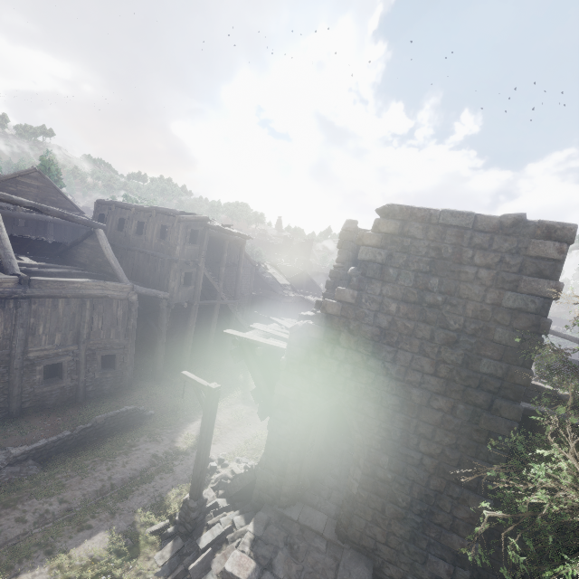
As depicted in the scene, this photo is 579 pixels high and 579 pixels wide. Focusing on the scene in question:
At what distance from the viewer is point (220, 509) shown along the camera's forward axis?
365 inches

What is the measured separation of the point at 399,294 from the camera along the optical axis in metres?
7.67

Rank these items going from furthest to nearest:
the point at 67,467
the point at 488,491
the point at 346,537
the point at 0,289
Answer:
the point at 0,289
the point at 67,467
the point at 346,537
the point at 488,491

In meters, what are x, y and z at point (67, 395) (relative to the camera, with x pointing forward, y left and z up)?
(13.69, 10.50, -5.03)

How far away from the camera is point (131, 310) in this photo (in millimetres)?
15680

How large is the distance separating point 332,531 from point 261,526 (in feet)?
7.09

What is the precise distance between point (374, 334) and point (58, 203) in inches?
1286

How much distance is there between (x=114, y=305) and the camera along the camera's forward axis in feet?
48.9

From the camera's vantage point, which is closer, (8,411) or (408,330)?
(408,330)

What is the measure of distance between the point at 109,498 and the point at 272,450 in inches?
210

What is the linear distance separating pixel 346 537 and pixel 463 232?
9074 millimetres

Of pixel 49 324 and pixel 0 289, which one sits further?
pixel 49 324

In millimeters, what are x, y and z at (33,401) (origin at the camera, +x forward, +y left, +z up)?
(12539, 11109, -4839)

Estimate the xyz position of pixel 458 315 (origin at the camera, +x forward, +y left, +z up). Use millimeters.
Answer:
(7176, -4182, -639)

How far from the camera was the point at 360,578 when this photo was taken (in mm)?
7578

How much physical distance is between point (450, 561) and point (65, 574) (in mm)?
9502

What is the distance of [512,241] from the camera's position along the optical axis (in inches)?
265

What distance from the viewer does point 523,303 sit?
6.62 metres

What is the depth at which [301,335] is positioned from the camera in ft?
28.6

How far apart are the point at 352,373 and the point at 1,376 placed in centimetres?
1362

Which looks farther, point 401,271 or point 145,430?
point 145,430

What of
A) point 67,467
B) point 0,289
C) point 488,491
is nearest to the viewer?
point 488,491

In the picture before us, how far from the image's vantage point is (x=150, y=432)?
41.9ft
